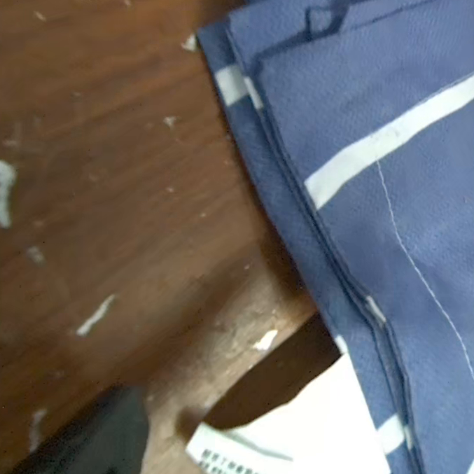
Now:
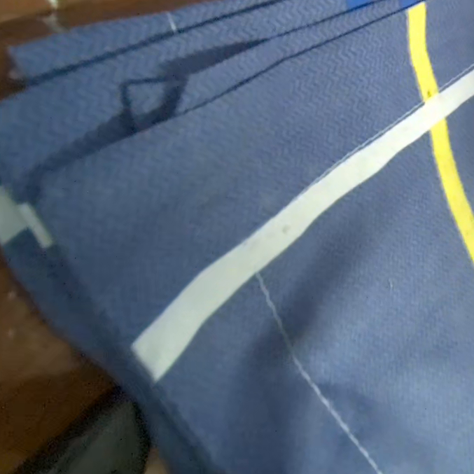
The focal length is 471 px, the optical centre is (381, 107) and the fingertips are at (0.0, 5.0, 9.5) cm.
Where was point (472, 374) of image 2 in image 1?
out of view
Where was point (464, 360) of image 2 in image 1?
out of view
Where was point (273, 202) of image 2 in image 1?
[390, 112]
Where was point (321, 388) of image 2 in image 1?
[414, 261]
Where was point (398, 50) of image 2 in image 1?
out of view
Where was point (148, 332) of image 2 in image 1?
[314, 176]
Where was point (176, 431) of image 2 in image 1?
[326, 248]
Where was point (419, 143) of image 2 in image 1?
out of view
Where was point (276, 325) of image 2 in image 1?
[386, 203]
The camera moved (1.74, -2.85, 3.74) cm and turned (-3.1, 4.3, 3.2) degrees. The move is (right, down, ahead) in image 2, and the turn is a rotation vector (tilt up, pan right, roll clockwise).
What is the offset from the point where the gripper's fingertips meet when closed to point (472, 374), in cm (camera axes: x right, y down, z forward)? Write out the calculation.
Match in image 1: out of view, so can't triangulate
Depth ≈ 15.5 cm
Right of the camera ≈ 3.0 cm
Down from the camera ≈ 8.2 cm
Offset = (right, down, depth) − fingertips = (3.0, 8.2, 15.5) − (0.0, 5.0, 9.5) = (3.0, 3.2, 6.0) cm
Between the fingers? no
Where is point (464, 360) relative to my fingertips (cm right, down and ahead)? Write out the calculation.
Match in image 1: out of view, so can't triangulate
Depth ≈ 15.3 cm
Right of the camera ≈ 2.7 cm
Down from the camera ≈ 7.7 cm
Offset = (right, down, depth) − fingertips = (2.7, 7.7, 15.3) − (0.0, 5.0, 9.5) = (2.7, 2.7, 5.8) cm
Between the fingers? no
